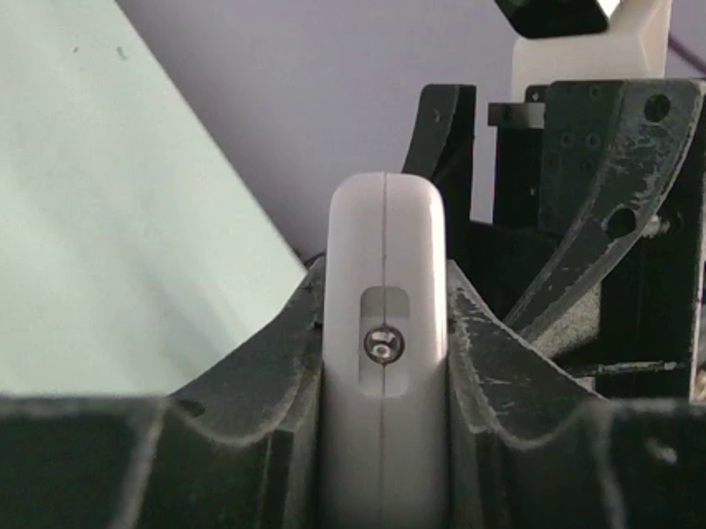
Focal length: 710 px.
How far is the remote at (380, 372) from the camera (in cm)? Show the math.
True span ≈ 1.5 cm
Endpoints: (323, 372), (443, 372)
Apparent span = 443 − 323 = 120 px
Depth = focal length × true span ÷ apparent span = 710 × 1.5 ÷ 120 = 8.9 cm
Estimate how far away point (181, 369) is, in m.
0.55
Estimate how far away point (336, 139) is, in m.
0.84
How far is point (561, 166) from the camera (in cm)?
23.3
